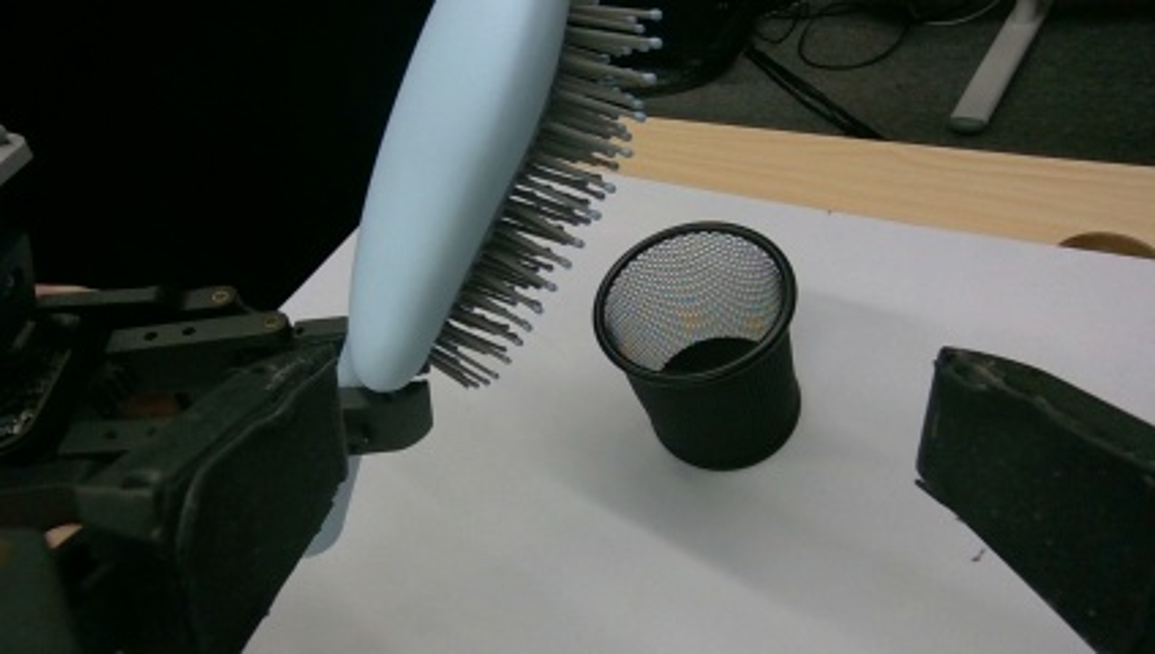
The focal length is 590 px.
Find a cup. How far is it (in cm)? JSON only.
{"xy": [695, 298], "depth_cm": 32.2}
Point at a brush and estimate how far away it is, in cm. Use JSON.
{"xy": [469, 189], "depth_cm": 11.7}
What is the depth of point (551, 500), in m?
0.335
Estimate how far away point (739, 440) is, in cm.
28.7
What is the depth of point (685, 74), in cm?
163.5
